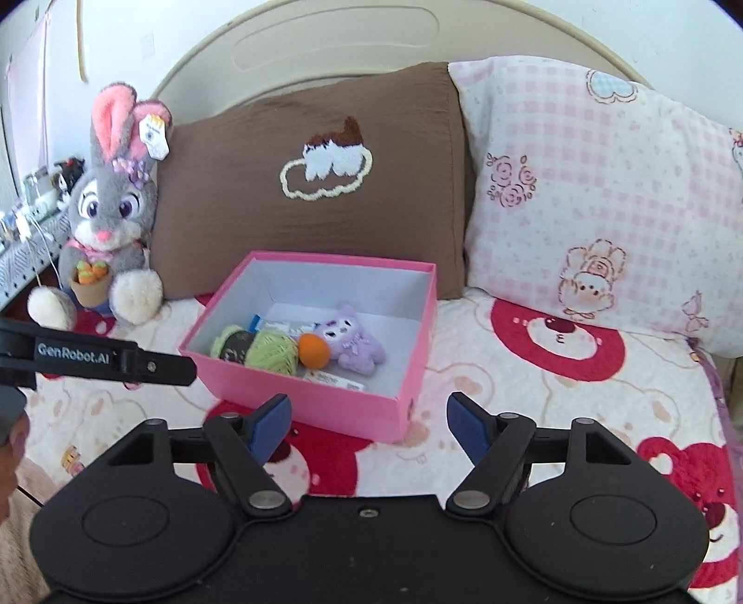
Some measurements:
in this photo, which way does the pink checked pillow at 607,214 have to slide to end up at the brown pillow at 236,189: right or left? left
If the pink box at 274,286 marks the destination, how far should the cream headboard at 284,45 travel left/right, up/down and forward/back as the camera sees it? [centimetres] 0.3 cm to the left; 44.4 cm down; 8.9 cm forward
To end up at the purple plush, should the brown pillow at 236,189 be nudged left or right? right
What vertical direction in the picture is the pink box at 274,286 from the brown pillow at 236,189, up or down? down
